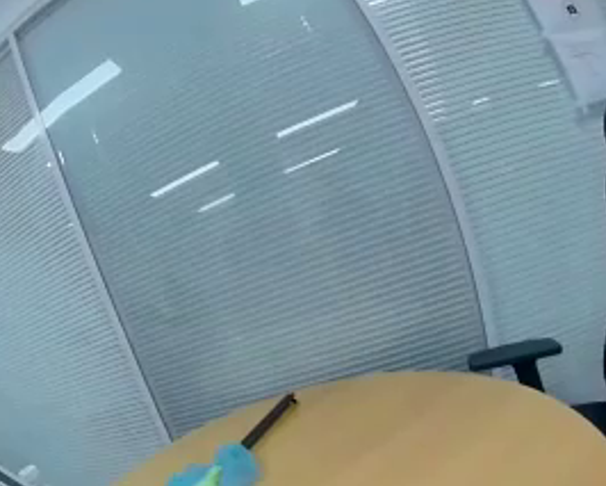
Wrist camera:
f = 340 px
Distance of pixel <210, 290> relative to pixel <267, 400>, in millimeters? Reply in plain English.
From pixel <267, 400> to pixel <210, 290> it is 382 mm.

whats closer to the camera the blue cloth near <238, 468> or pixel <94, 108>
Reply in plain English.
When the blue cloth near <238, 468> and pixel <94, 108> are compared by distance to the camera, the closer is the blue cloth near <238, 468>.

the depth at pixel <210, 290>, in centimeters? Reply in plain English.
Seen from the camera, pixel <210, 290> lies at a depth of 103.0 cm.

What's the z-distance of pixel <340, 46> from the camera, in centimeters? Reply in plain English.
From the viewpoint of this photo, pixel <340, 46> is 104.6 cm away.

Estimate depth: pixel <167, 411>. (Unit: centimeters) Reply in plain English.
Along the camera's viewing axis, pixel <167, 411> is 101.7 cm out.

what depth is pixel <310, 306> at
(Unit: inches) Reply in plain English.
In this image, the depth of pixel <310, 306> is roughly 40.2 in.

